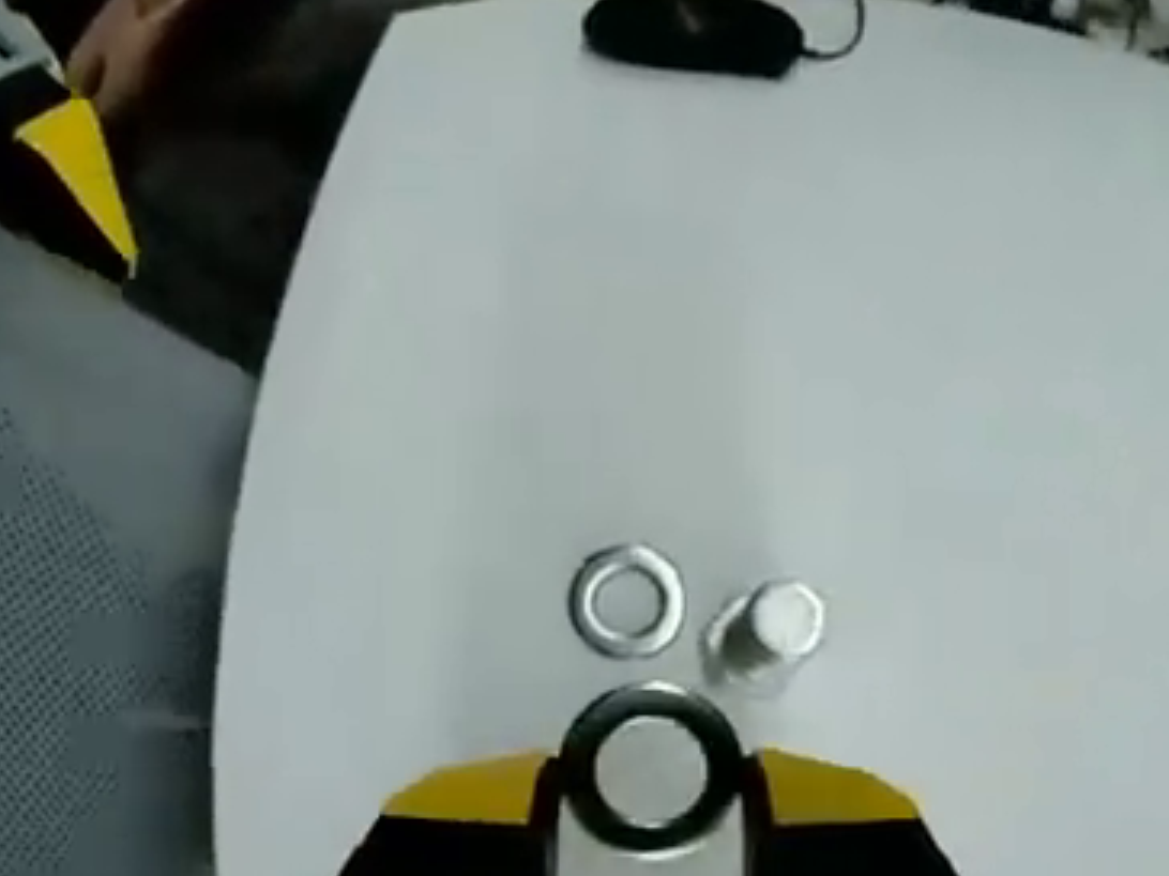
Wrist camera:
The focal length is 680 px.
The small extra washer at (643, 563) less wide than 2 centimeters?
No
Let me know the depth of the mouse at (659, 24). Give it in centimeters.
Its depth is about 28.4 centimeters.
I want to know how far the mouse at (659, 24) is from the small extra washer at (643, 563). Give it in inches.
My estimate is 10.1 inches.
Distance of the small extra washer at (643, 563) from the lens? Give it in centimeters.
It's about 21.5 centimeters away.
